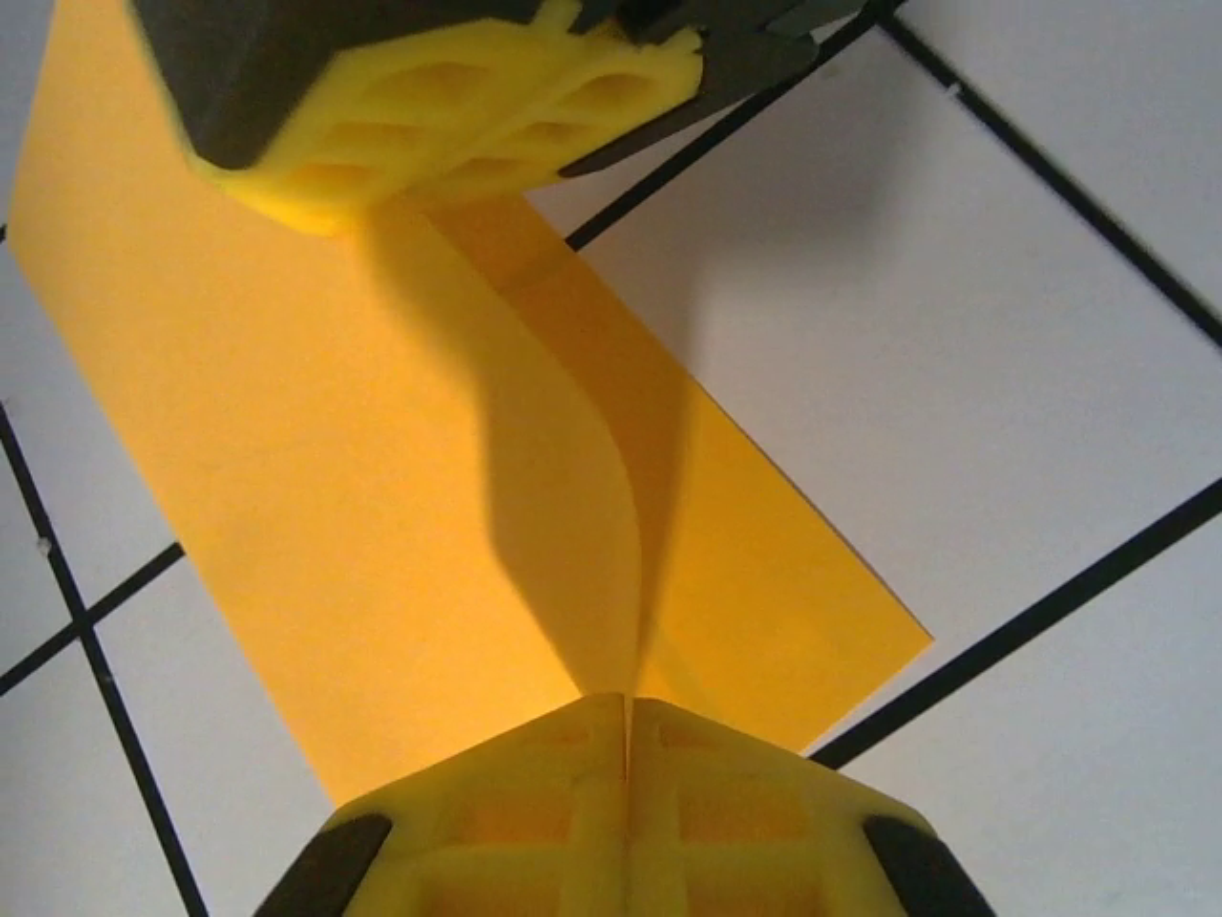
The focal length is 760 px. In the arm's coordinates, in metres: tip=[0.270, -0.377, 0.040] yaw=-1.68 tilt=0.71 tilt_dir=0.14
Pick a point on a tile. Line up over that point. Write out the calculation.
Tile: pixel (249, 803)
Where the gripper would land: (659, 711)
Offset right in the picture ≈ -0.078 m
Offset up in the picture ≈ -0.019 m
Picture right, in the arm's axes = (cos(yaw), sin(yaw)) = (cos(-1.68), sin(-1.68)) = (-0.109, -0.994)
Picture up, in the arm's axes = (-sin(yaw), cos(yaw)) = (0.994, -0.109)
Move = offset right × picture right + offset up × picture up = -0.078 × (-0.109, -0.994) + (-0.019) × (0.994, -0.109) = (-0.010, 0.080) m
Target = tip + move = (0.270, -0.377) + (-0.010, 0.080) = (0.260, -0.297) m
Distance to move = √((-0.010)² + 0.080²) = 0.081 m
Lined up to begin with (within 0.02 m)? 0.081 ≥ 0.02, so no
